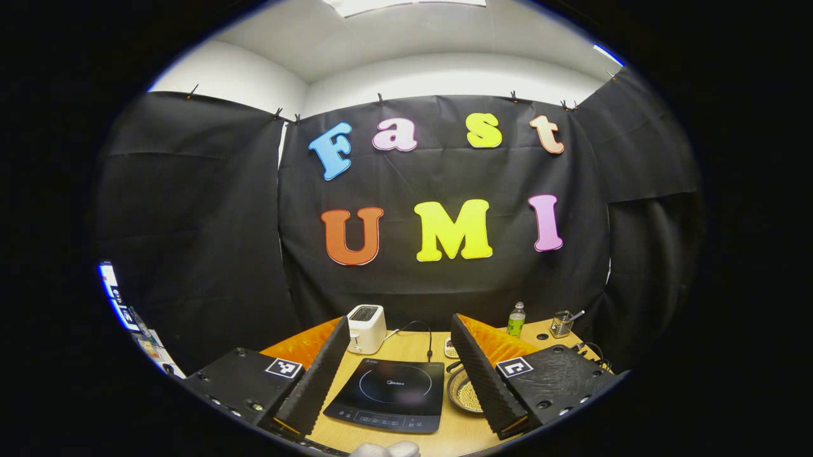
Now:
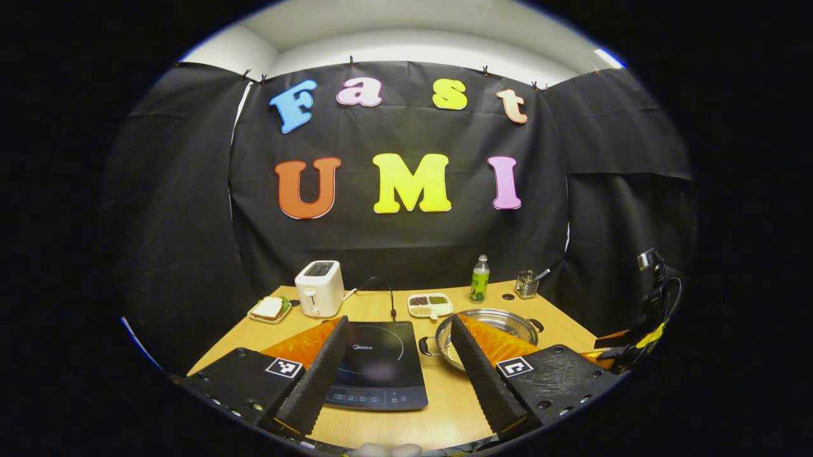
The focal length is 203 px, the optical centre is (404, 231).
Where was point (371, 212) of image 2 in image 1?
[415, 260]
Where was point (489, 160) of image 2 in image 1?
[530, 200]
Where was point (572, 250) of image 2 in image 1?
[612, 282]
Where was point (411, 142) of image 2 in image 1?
[451, 188]
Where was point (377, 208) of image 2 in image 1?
[420, 257]
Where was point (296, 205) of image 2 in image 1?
[342, 253]
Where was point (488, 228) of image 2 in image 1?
[529, 271]
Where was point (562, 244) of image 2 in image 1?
[603, 278]
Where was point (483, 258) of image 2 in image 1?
[519, 305]
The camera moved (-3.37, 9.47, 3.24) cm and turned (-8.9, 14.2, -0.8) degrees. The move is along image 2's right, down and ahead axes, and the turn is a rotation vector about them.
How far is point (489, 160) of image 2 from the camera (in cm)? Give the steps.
In image 1: (530, 200)
Lens distortion: too large to triangulate
Estimated depth ≈ 84.0 cm
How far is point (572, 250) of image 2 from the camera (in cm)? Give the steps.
In image 1: (612, 282)
Lens distortion: too large to triangulate
Estimated depth ≈ 80.8 cm
